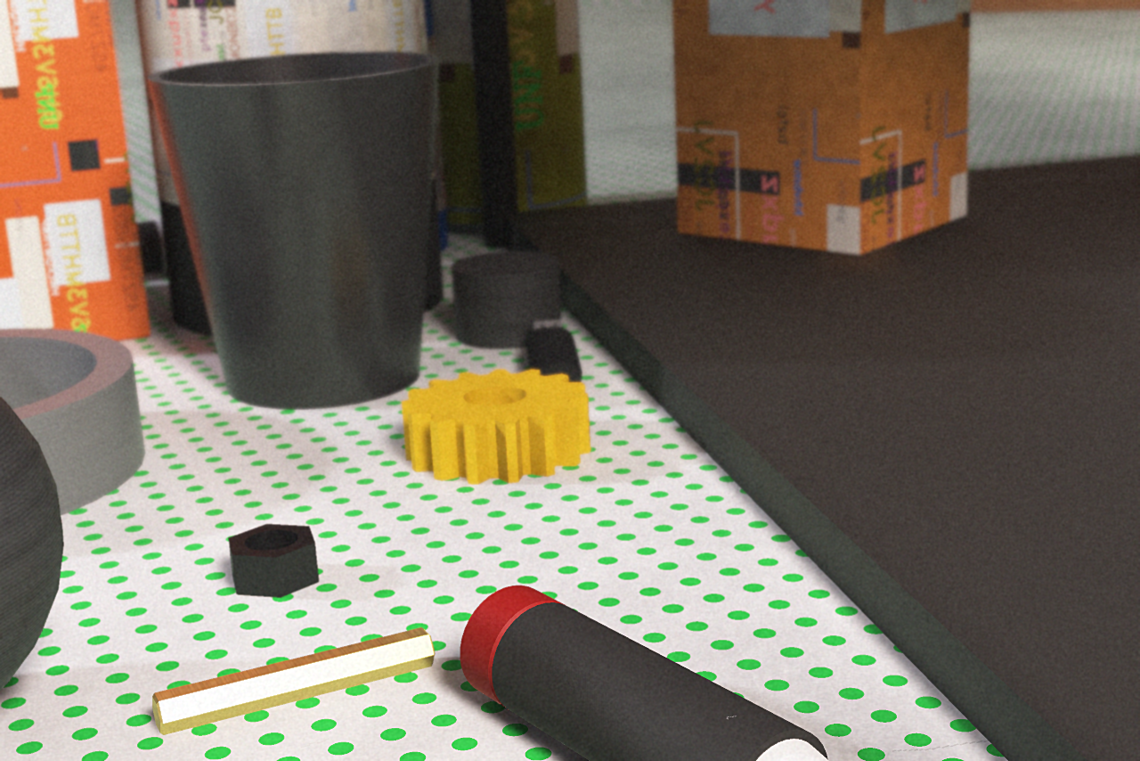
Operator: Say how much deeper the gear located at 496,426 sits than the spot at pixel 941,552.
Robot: 77 mm
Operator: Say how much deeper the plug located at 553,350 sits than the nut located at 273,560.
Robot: 122 mm
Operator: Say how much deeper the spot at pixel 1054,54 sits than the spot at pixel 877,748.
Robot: 857 mm
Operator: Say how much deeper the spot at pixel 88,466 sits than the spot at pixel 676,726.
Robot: 141 mm
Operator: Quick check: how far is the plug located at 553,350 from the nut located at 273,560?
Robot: 139 mm
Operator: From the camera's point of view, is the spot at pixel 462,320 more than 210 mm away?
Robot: yes
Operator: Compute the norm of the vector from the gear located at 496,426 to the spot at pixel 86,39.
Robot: 197 mm
